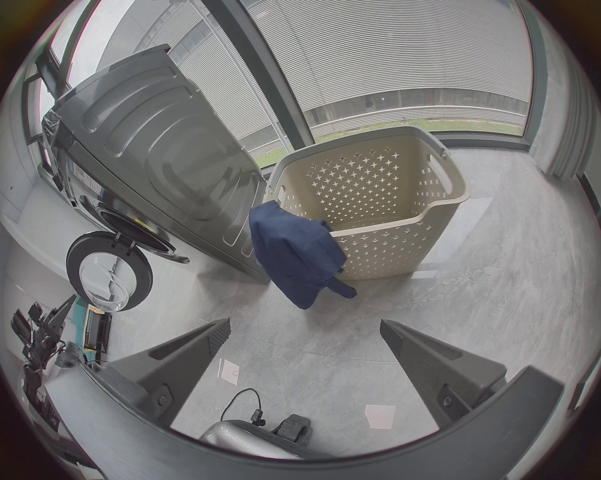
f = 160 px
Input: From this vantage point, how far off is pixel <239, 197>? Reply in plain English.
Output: The range from the camera to pixel <239, 197> is 20.0 inches.
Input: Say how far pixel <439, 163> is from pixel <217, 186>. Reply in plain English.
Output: The vector from pixel <439, 163> to pixel <217, 186> has a length of 21.7 inches.
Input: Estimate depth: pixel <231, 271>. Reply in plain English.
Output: Pixel <231, 271> appears at a camera distance of 20.7 inches.
